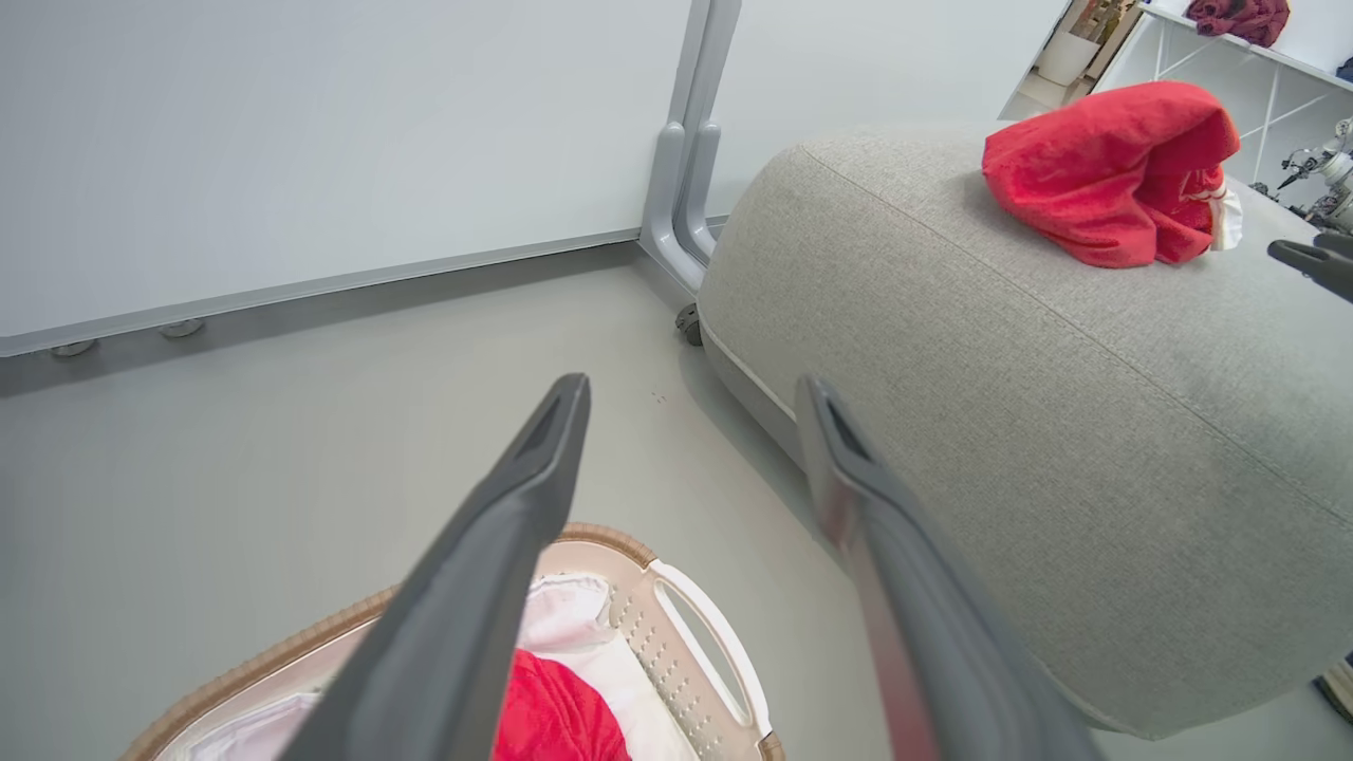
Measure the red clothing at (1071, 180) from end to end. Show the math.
Real size ≈ 15.6 cm
Edge pixels: (989, 187), (1221, 168)
Size in the image = √((1221 - 989)² + (187 - 168)²) = 233 px
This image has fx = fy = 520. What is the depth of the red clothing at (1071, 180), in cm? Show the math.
Distance = focal length · real size / size in the image = 520 · 15.6 / 233 = 34.8 cm
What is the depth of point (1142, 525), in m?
0.318
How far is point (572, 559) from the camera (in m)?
0.354
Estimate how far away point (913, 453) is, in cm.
42.1
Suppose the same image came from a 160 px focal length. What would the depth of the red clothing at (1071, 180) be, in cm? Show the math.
Distance = focal length · real size / size in the image = 160 · 15.6 / 233 = 10.7 cm
